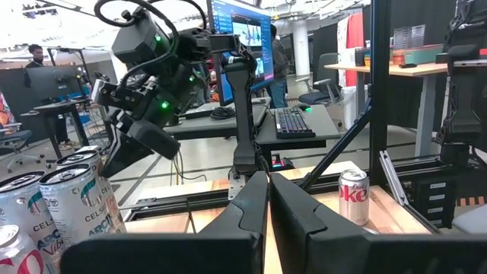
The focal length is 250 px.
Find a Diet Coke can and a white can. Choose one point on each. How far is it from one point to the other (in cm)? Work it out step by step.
Diet Coke can: at (354, 180), depth ≈ 54.9 cm
White can: at (70, 186), depth ≈ 27.9 cm
Offset in the image plane ≈ 44.5 cm
Depth offset = 54.9 - 27.9 = 27.0 cm
Straight-line distance = sqrt(offset in the image plane^2 + depth offset^2) = sqrt(44.5^2 + 27.0^2) = 52.1 cm
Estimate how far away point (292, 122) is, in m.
1.145
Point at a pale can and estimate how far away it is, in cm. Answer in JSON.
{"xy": [88, 157], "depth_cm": 33.8}
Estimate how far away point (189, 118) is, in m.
1.273
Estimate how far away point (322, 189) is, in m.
0.724
